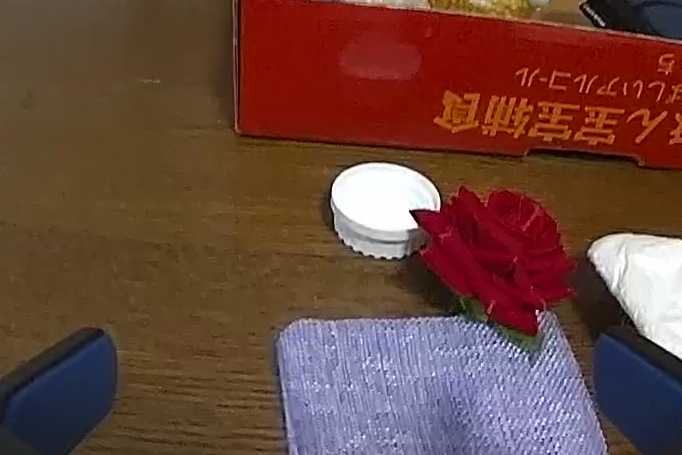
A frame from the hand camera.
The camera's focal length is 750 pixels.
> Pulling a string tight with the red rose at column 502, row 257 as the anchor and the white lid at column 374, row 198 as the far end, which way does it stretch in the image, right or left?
Left
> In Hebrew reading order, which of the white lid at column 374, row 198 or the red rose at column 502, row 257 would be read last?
The white lid
